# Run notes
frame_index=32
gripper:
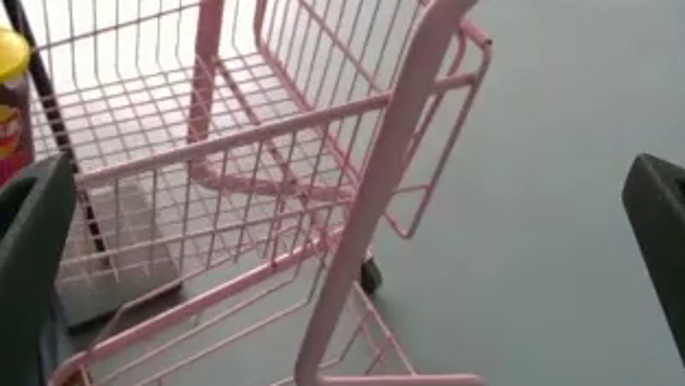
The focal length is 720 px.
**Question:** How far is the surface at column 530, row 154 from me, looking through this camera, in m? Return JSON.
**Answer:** {"estimate_m": 1.66}

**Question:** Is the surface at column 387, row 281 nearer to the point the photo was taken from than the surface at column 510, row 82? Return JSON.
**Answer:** {"estimate": true}

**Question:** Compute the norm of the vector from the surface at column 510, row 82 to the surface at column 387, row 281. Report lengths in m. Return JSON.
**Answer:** {"estimate_m": 0.71}

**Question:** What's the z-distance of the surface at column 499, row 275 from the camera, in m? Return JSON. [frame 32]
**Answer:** {"estimate_m": 1.42}

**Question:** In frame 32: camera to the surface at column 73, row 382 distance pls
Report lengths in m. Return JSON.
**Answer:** {"estimate_m": 1.08}

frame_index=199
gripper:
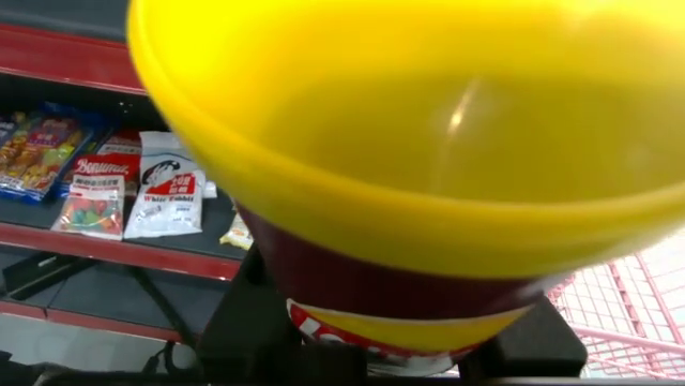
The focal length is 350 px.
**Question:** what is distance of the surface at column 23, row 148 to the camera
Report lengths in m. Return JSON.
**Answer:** {"estimate_m": 0.70}

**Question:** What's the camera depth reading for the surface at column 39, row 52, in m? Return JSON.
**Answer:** {"estimate_m": 0.30}

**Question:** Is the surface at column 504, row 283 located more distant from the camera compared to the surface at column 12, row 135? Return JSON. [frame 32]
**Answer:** {"estimate": true}

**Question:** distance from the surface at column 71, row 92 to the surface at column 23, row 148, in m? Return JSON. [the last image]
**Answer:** {"estimate_m": 0.15}

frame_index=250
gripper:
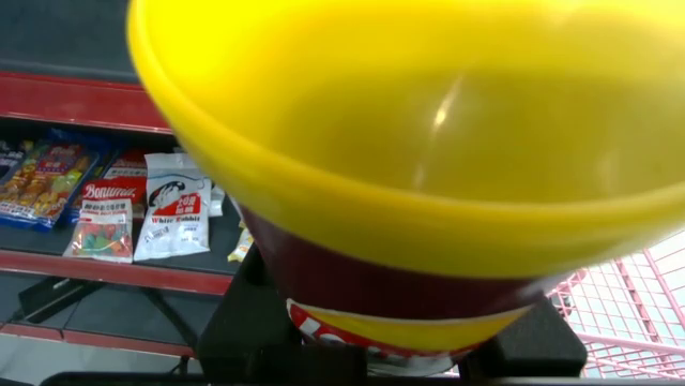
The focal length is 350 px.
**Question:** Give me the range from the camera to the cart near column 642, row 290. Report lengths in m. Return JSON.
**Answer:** {"estimate_m": 0.57}

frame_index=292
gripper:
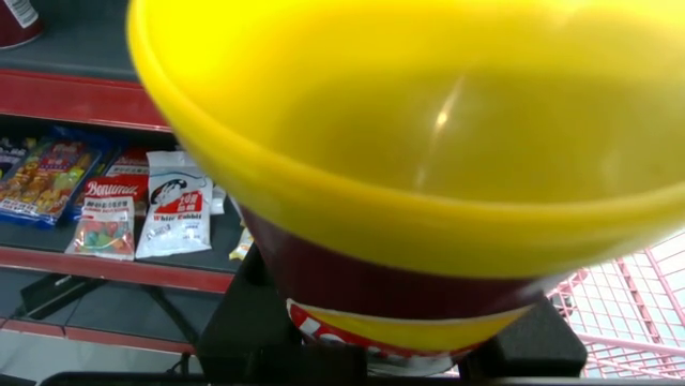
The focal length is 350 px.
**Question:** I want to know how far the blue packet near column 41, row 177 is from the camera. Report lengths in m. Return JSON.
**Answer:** {"estimate_m": 0.71}

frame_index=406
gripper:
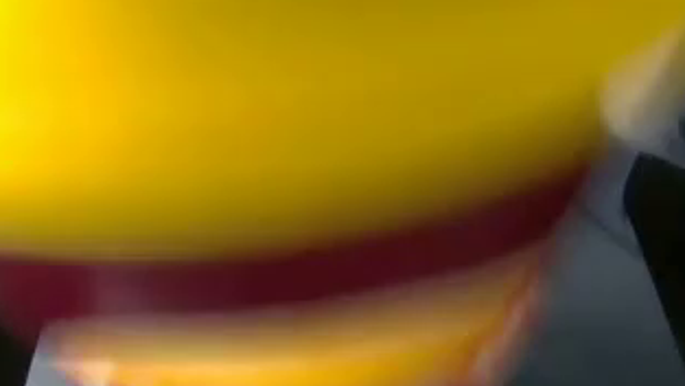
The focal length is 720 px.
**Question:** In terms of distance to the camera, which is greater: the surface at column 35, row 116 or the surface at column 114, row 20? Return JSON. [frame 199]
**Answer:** {"estimate": "surface at column 35, row 116"}

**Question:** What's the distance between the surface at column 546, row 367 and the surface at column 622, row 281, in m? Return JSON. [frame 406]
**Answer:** {"estimate_m": 0.04}

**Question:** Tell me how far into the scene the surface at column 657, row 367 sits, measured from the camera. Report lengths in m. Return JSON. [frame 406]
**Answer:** {"estimate_m": 0.23}

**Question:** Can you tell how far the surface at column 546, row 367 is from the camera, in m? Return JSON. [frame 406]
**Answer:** {"estimate_m": 0.23}

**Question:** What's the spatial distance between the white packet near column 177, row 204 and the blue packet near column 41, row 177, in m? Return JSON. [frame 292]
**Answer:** {"estimate_m": 0.30}

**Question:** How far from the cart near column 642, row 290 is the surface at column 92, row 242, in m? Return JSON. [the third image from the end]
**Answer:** {"estimate_m": 0.96}

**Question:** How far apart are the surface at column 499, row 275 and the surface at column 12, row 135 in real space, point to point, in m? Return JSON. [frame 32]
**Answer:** {"estimate_m": 1.09}

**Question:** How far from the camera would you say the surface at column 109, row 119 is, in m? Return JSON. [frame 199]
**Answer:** {"estimate_m": 0.78}

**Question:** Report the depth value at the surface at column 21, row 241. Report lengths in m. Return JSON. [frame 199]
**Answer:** {"estimate_m": 0.66}

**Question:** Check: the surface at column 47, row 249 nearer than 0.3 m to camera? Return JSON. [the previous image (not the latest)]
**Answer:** {"estimate": false}

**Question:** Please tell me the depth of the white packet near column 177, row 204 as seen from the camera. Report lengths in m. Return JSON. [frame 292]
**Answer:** {"estimate_m": 0.68}

